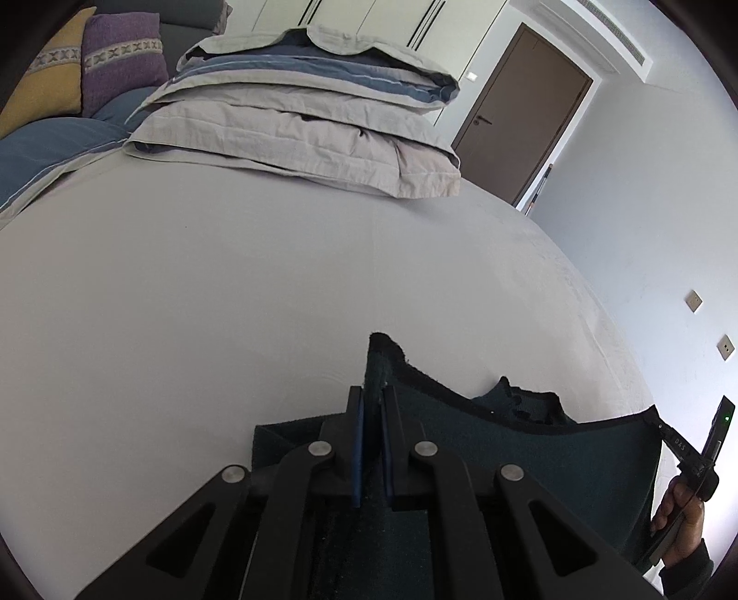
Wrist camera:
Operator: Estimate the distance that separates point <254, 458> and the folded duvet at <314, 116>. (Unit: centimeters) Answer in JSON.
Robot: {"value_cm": 54.8}
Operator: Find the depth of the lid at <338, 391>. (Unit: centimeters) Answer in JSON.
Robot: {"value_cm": null}
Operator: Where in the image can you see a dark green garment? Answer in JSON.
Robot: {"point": [554, 462]}
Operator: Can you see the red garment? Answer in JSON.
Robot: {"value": false}
